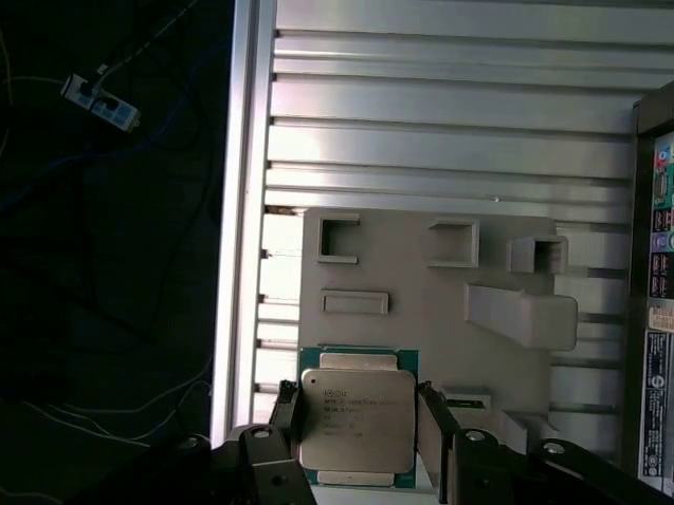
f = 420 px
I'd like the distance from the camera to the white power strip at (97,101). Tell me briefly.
Close to 122.8 cm.
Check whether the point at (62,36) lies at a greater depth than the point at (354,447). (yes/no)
yes
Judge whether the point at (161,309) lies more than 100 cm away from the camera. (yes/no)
yes
